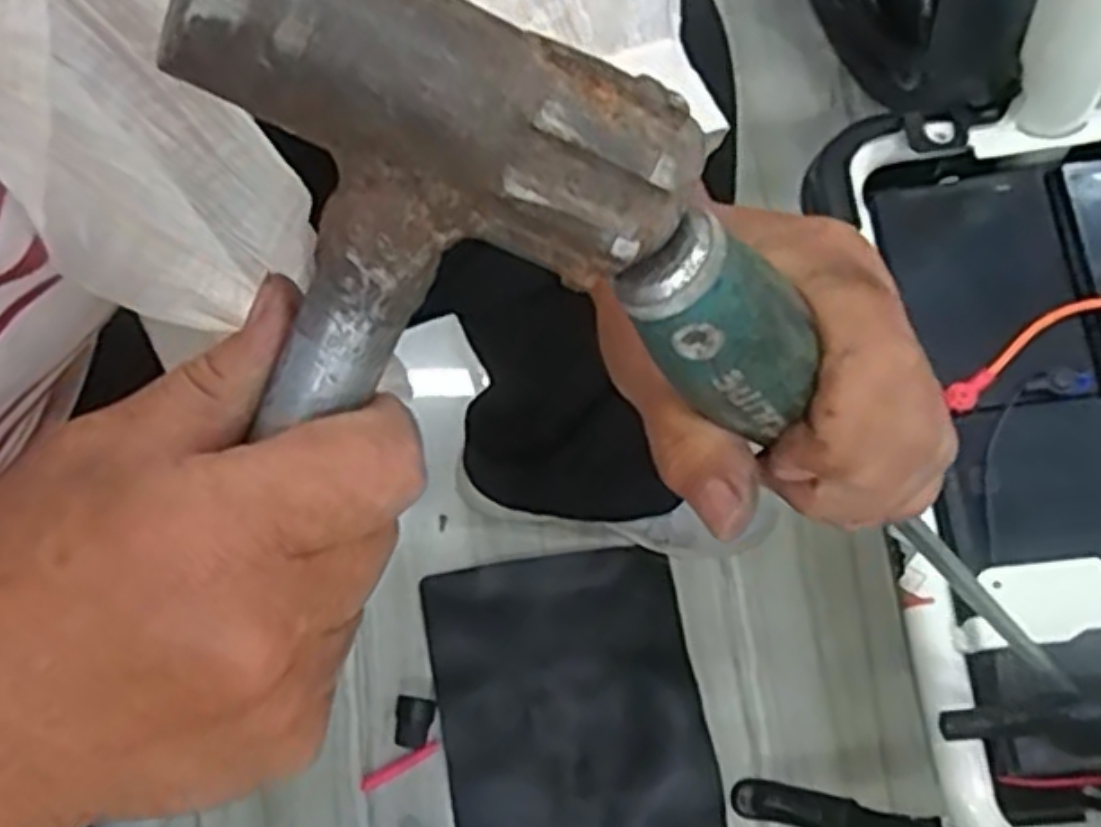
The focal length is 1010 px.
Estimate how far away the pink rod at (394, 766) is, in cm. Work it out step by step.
Opposite edges: (360, 789), (439, 745)
Physical size: about 6.8 cm
Size in the image = sqrt((439 - 360)^2 + (789 - 745)^2) = 90 px
Depth = focal length * physical size / size in the image = 1010 * 6.8 / 90 = 76.3 cm
